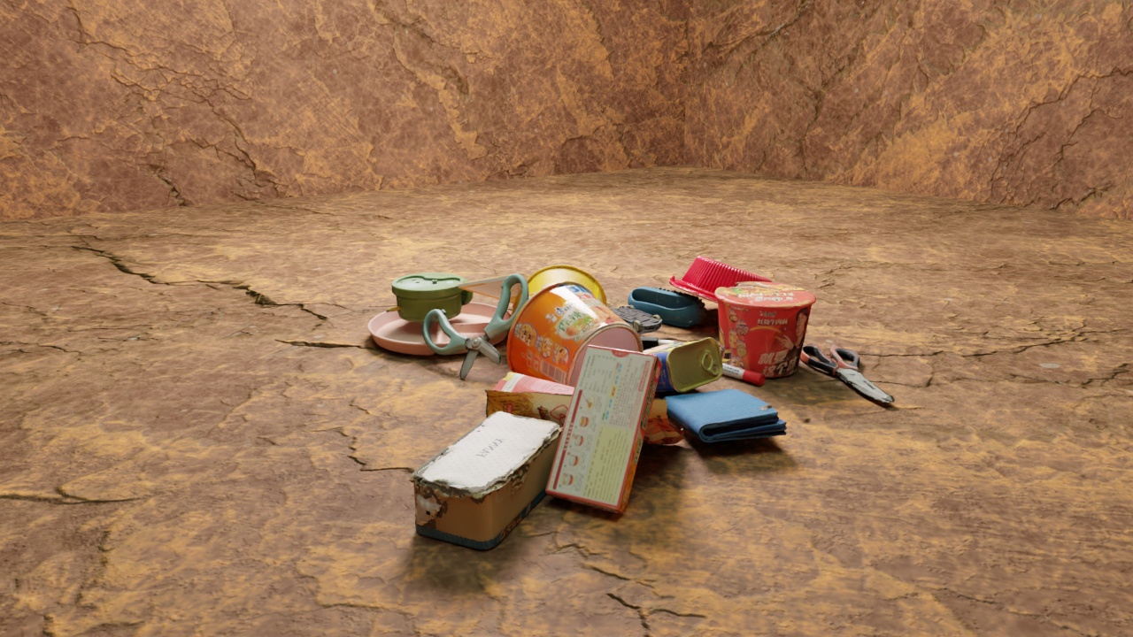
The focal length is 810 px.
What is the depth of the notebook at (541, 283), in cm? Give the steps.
Edge pixels: (459, 286), (604, 290)
True span across the line of sight ≈ 23.3 cm
Apparent span = √((604 − 459)² + (290 − 286)²) = 145 px
Distance from the camera = focal length × true span / apparent span = 810 × 23.3 / 145 = 130.2 cm
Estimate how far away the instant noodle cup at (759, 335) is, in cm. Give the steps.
Edge pixels: (716, 297), (816, 297)
True span across the line of sight ≈ 14.1 cm
Apparent span = 816 − 716 = 100 px
Distance from the camera = focal length × true span / apparent span = 810 × 14.1 / 100 = 114.2 cm
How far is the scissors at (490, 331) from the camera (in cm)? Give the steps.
Edge pixels: (424, 340), (528, 292)
True span across the line of sight ≈ 16.4 cm
Apparent span = √((528 − 424)² + (340 − 292)²) = 115 px
Distance from the camera = focal length × true span / apparent span = 810 × 16.4 / 115 = 115.5 cm
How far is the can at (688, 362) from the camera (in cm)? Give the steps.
Edge pixels: (656, 385), (722, 365)
True span across the line of sight ≈ 8.9 cm
Apparent span = √((722 − 656)² + (385 − 365)²) = 69 px
Distance from the camera = focal length × true span / apparent span = 810 × 8.9 / 69 = 104.5 cm
